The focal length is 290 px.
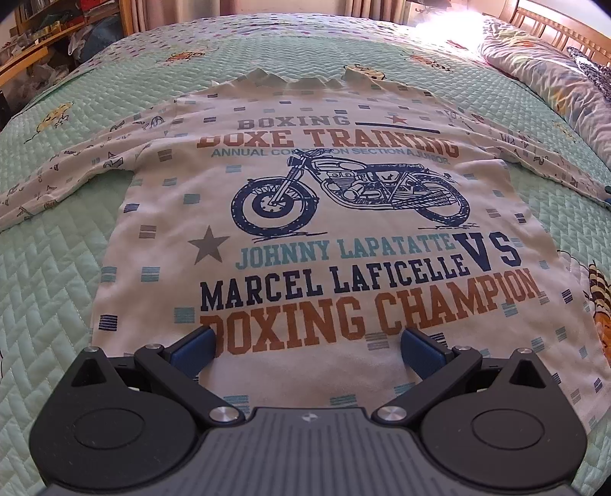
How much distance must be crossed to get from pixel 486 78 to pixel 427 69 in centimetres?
26.9

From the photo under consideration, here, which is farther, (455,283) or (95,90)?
(95,90)

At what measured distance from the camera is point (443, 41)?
0.930 metres

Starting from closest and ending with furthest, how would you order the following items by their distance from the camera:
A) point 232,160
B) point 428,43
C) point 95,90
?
point 232,160 < point 95,90 < point 428,43

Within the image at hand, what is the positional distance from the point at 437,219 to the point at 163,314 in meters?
0.191

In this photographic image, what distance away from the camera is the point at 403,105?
314 millimetres

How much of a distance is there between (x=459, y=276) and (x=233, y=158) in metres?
0.191

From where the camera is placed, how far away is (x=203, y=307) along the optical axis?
14.5 centimetres

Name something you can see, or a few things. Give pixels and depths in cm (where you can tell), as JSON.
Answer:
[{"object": "rumpled duvet", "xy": [542, 76]}, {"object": "wooden headboard", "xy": [553, 22]}, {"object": "mint-green quilted bedspread", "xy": [57, 286]}, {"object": "white long-sleeved shirt", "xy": [305, 214], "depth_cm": 18.5}]

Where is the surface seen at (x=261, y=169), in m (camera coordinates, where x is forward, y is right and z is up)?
(0.210, -0.037, 0.072)

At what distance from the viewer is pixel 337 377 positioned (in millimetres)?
131

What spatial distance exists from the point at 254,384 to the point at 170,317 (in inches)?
2.26

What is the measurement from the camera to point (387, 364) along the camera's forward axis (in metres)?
0.136

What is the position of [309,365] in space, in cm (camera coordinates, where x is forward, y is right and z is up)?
(13.3, 0.0, -5.0)

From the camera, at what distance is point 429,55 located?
589 mm

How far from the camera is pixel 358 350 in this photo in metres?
0.139

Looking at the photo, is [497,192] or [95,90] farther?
[95,90]

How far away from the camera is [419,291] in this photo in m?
0.159
